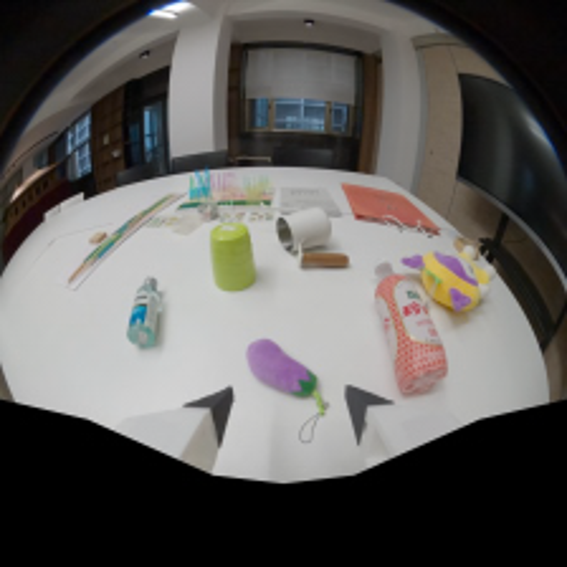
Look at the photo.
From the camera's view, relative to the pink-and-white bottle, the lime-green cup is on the left.
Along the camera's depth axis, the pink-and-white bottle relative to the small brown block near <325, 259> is closer.
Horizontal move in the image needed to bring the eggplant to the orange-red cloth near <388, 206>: right.
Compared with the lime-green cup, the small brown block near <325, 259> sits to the right in the photo.
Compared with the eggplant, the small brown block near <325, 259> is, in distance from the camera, farther.
